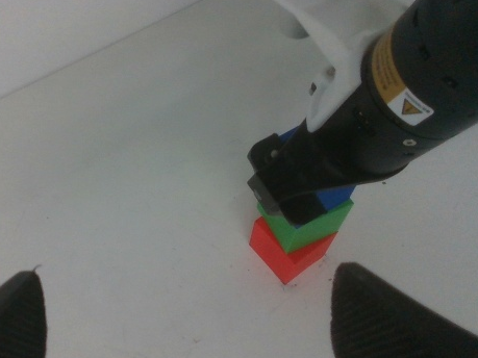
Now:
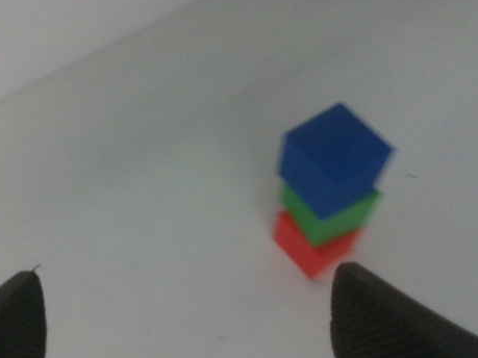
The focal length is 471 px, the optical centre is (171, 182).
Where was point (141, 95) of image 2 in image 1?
[122, 102]
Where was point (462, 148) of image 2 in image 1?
[431, 158]
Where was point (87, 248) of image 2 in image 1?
[68, 253]
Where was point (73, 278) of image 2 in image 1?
[53, 283]
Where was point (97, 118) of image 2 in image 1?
[78, 124]
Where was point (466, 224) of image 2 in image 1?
[433, 232]
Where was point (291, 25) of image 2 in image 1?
[269, 36]
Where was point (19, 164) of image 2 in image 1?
[0, 170]
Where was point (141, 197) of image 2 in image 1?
[121, 203]
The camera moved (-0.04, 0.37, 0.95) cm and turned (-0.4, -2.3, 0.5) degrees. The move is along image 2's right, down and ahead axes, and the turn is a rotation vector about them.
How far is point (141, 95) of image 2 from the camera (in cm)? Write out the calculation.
Same point in image 1: (122, 102)
Lens distortion: small
Without the rotation = (122, 102) rotated by (0.4, 2.3, -0.5) degrees = (140, 99)
Shift in y = 99 - 95 = 4 px, too small to triangulate
Estimated depth ~ 58.5 cm
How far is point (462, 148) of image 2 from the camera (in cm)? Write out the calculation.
Same point in image 1: (431, 158)
Lens distortion: small
Without the rotation = (431, 158) rotated by (0.4, 2.3, -0.5) degrees = (456, 152)
Shift in x = 456 - 462 = -6 px, too small to triangulate
Estimated depth ~ 48.6 cm
